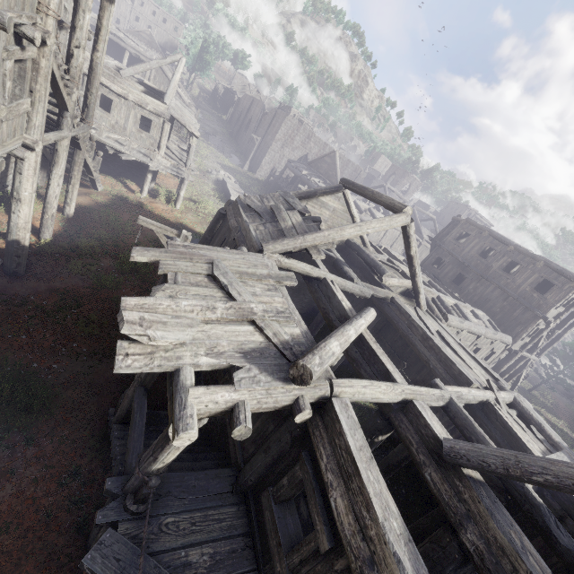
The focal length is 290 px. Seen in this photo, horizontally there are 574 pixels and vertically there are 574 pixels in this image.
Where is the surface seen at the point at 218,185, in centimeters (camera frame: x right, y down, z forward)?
(-729, -1082, 3050)

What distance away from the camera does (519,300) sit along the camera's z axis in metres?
19.7

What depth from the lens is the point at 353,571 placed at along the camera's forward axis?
370cm

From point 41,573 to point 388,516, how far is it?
674 centimetres

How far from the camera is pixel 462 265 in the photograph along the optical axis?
23.3m

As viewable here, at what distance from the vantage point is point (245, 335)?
5.41 m

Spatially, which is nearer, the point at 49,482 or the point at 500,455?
the point at 500,455

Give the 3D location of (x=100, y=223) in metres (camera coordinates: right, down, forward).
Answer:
(-9.62, -3.27, 14.83)

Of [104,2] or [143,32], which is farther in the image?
[143,32]

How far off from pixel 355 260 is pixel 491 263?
1413 centimetres

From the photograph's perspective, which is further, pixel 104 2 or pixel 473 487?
pixel 104 2

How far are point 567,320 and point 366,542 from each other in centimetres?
2589

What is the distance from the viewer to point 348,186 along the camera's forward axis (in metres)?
13.1

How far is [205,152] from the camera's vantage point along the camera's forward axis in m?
37.3

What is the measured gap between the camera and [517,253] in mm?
20672

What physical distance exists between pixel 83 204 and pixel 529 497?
20.3m

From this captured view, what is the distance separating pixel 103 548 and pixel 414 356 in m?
12.6

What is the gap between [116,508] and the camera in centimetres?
481

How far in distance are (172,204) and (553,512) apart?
22.6 m

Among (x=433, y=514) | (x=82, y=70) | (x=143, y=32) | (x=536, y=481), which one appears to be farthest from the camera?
(x=143, y=32)

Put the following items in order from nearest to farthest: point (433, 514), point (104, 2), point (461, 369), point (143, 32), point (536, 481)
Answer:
point (536, 481), point (433, 514), point (461, 369), point (104, 2), point (143, 32)

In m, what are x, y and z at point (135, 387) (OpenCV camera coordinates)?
(-3.54, 2.34, 6.72)

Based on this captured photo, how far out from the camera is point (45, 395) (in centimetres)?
748
